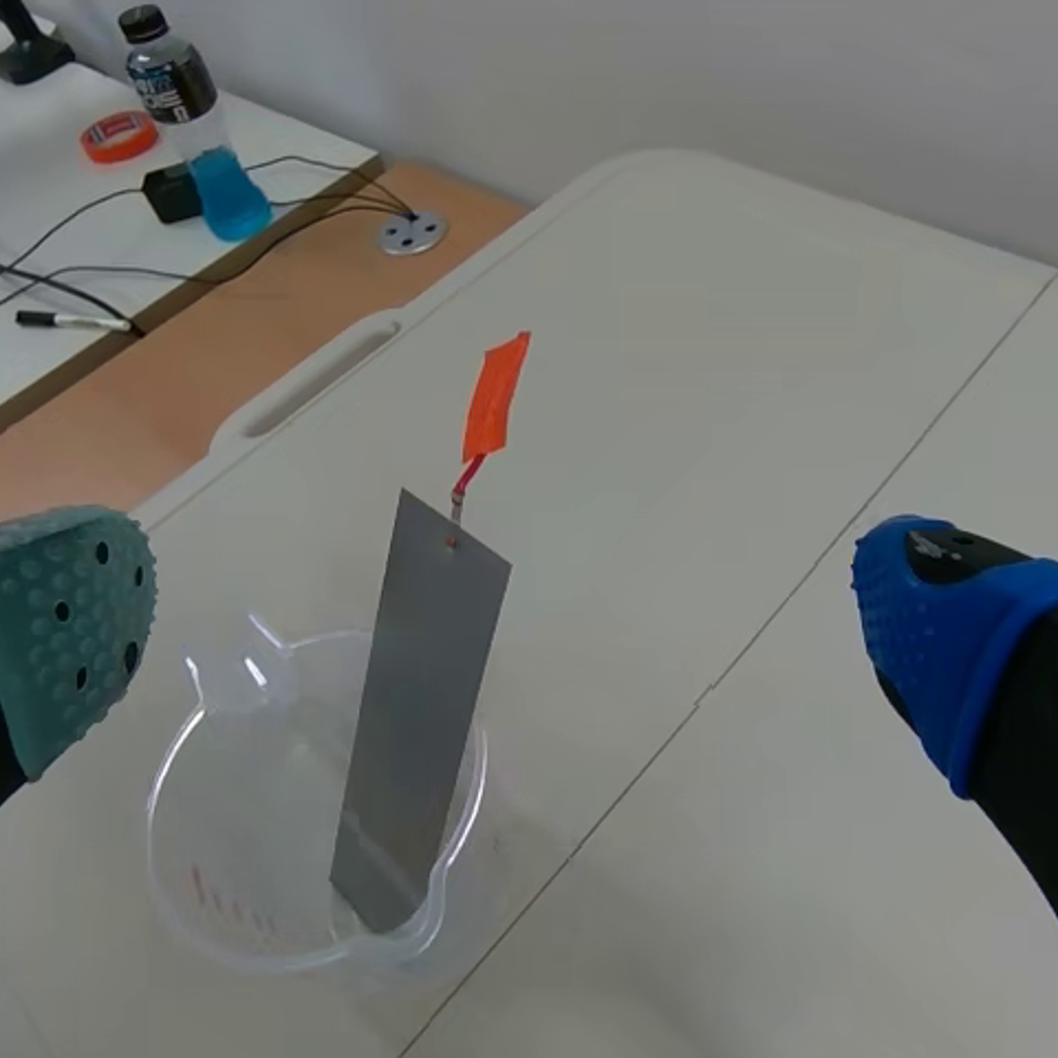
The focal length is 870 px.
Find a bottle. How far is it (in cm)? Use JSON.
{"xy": [166, 67], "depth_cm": 78.7}
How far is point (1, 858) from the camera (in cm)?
31.4
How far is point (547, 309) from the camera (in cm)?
46.2
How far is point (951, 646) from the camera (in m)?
0.09
